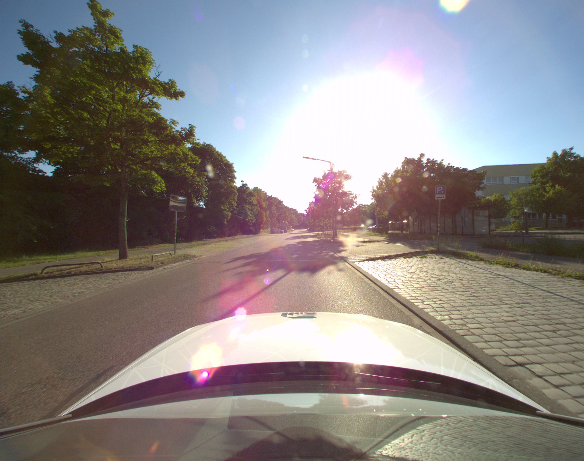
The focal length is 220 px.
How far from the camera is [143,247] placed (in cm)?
1854

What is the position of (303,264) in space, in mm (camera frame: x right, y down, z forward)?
(308, 1446, 8973)

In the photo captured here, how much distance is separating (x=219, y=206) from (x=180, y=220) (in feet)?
17.3

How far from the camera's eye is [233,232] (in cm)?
4284

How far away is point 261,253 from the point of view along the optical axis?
43.3ft

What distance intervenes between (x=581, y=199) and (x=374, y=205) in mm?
30981

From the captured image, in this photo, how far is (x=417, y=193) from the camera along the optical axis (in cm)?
2846

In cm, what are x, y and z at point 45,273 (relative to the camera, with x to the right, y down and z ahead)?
(-876, 153, 763)

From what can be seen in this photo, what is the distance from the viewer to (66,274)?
7774 millimetres

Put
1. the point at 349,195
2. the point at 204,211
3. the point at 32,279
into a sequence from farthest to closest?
1. the point at 204,211
2. the point at 349,195
3. the point at 32,279

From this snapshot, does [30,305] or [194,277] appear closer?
[30,305]

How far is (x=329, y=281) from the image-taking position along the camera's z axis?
6.16 metres

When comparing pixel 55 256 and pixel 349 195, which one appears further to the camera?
pixel 349 195

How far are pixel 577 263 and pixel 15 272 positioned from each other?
19.1 meters

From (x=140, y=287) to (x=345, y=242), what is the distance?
53.5 feet

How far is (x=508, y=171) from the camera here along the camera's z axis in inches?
2313

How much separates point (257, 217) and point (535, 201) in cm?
5376

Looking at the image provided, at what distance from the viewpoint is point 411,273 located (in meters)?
6.65

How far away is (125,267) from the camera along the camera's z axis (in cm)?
866

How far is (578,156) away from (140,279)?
6558cm

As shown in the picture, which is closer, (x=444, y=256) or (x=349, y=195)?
(x=444, y=256)

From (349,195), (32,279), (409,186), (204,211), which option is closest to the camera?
(32,279)

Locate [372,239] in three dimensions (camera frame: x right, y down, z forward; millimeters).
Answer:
(7700, 998, 22039)
